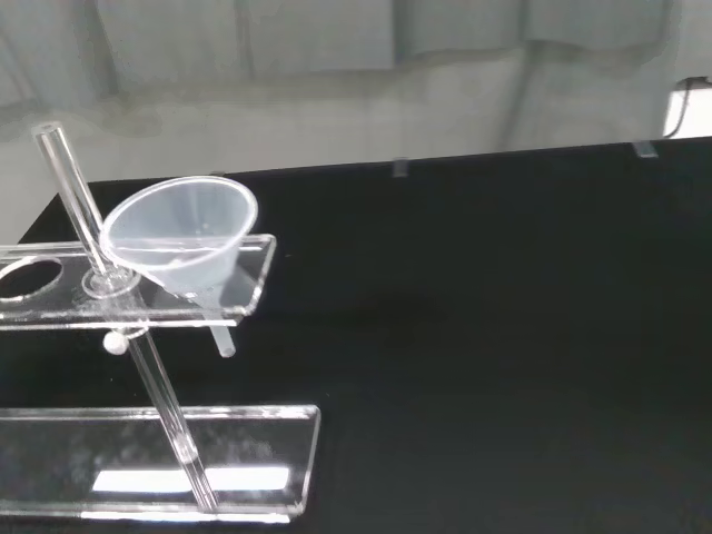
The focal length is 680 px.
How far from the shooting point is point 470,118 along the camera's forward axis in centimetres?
124.3

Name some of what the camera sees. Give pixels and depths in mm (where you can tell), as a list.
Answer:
- upright clear rod (166, 398)
- funnel (183, 236): 433 mm

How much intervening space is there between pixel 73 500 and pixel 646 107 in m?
1.10

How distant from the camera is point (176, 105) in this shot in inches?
48.71

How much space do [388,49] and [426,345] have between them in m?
0.68

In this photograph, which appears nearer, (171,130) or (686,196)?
(686,196)

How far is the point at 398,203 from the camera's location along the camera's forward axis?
2.630ft

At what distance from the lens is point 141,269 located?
0.37m

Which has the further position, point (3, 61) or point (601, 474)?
point (3, 61)

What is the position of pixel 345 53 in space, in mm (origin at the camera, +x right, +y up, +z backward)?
(-23, 361, -1146)

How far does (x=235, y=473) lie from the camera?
1.708 feet

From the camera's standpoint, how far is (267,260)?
0.42 m

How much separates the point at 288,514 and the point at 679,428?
0.29 metres

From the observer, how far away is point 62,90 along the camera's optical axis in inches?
44.90

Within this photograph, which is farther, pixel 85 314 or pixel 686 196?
pixel 686 196

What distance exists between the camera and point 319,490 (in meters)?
0.50

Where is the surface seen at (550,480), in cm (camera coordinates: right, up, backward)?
(13.6, -15.1, -48.8)

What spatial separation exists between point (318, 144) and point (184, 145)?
256mm
